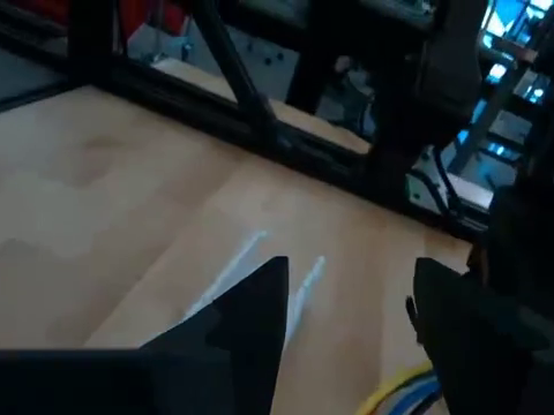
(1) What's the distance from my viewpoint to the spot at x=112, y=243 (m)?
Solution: approx. 0.280m
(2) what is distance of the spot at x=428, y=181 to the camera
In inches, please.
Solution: approx. 16.8in
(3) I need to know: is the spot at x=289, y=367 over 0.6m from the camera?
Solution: nope
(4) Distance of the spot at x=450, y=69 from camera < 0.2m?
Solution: nope
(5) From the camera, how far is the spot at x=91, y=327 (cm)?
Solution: approx. 22.7cm
